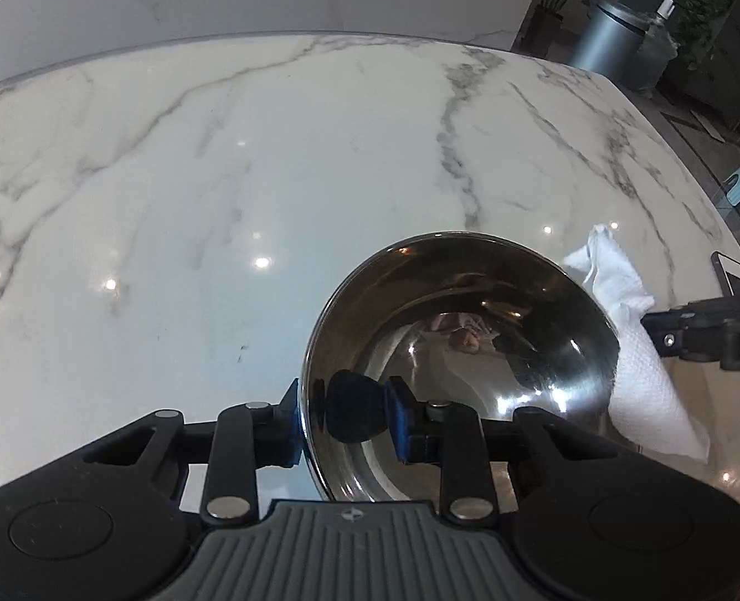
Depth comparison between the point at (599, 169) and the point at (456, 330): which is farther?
The point at (599, 169)

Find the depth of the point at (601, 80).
Roughly 0.486 m

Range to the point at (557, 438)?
Roughly 0.085 m

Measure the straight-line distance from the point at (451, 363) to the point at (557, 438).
Roughly 0.085 m

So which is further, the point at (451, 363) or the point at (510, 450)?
The point at (451, 363)

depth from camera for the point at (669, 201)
Roughly 0.353 m

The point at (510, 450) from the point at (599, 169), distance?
Roughly 0.348 m

